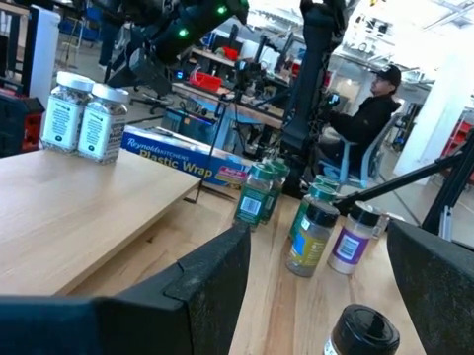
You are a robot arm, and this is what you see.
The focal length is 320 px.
Question: Down or up in the picture: which way must the black-lidded jar at (364, 335) go to end up at the white-lidded jar at (105, 111)?
Options: up | down
Answer: up

Question: The white-lidded jar at (105, 111) is the destination. Which way should the black-lidded jar at (364, 335) be pushed: left or right?
Options: left | right
Answer: left

Question: The white-lidded jar at (105, 111) stays put; to reach it, must the black-lidded jar at (364, 335) move farther from the camera or closer to it?
Options: closer | farther
Answer: farther

